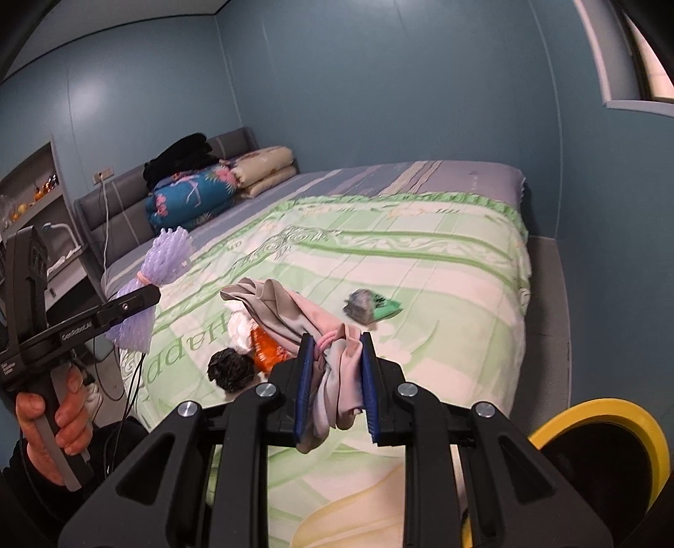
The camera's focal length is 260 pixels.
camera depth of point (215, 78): 1.84 meters
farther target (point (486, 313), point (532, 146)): Point (532, 146)
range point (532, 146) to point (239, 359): 1.69 meters
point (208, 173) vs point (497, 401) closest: Point (497, 401)
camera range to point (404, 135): 1.51 meters
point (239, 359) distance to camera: 0.32 meters
